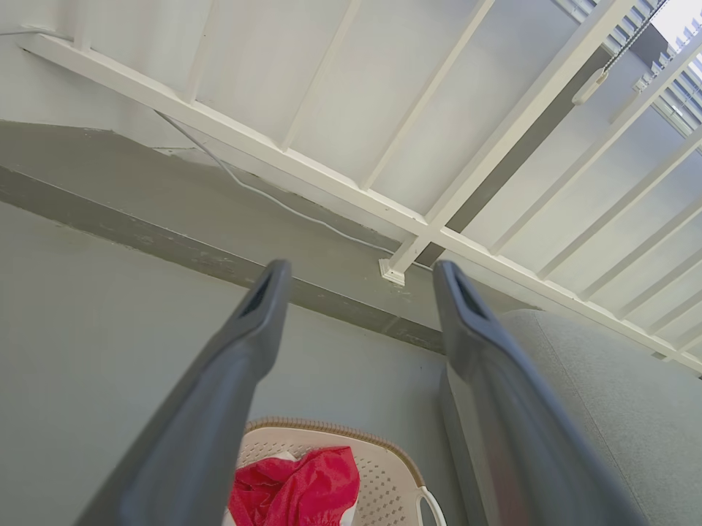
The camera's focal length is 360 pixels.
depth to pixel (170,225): 66.2 cm.
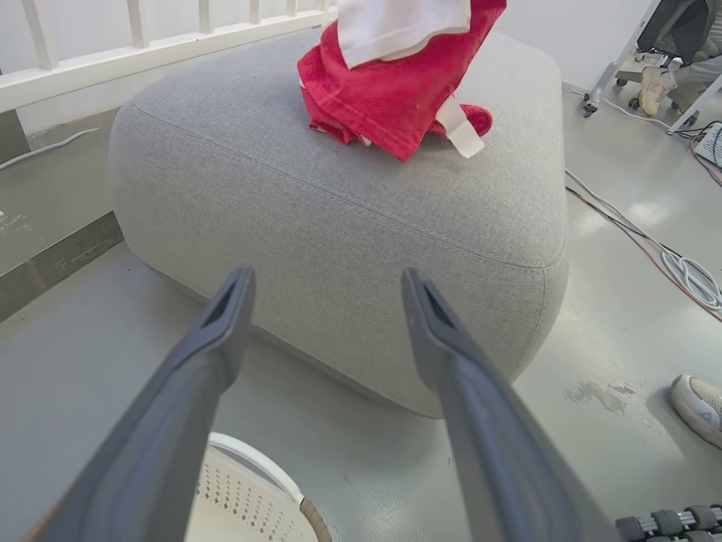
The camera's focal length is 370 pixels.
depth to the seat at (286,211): 34.4 cm.
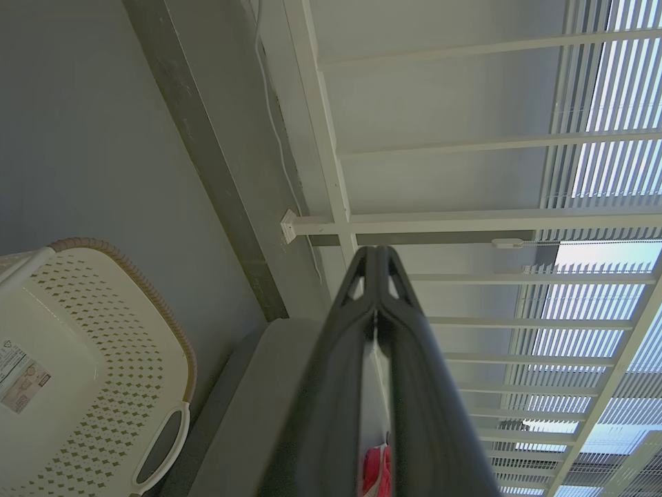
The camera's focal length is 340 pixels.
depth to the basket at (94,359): 49.6 cm.
